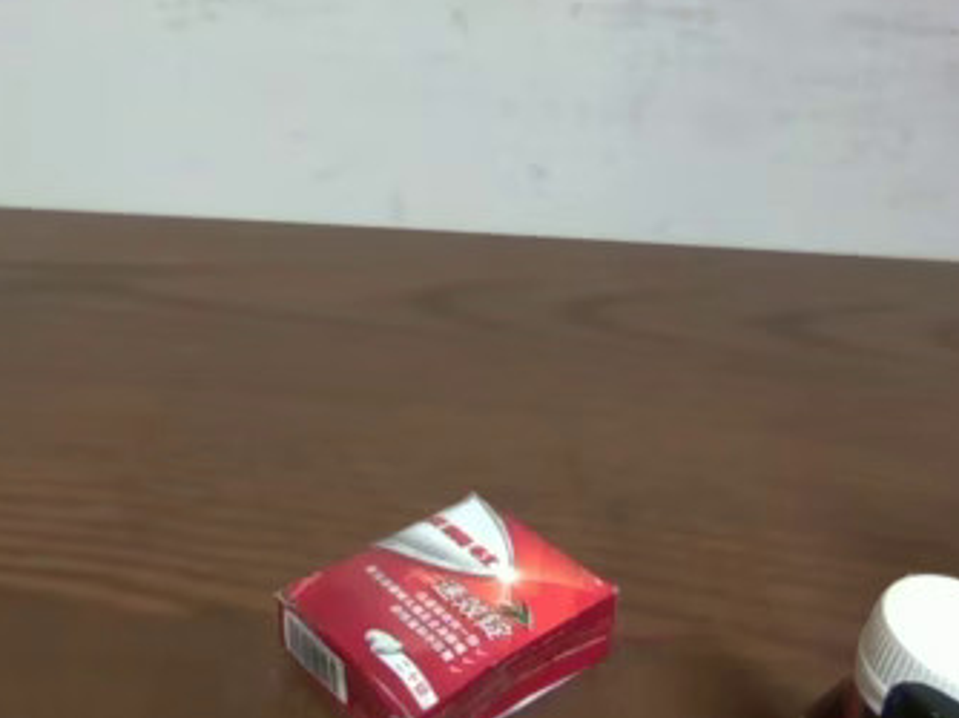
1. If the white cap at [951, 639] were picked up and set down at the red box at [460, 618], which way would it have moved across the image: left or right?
left
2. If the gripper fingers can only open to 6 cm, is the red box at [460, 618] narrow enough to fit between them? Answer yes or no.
no
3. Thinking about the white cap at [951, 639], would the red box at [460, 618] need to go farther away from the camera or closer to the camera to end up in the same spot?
closer
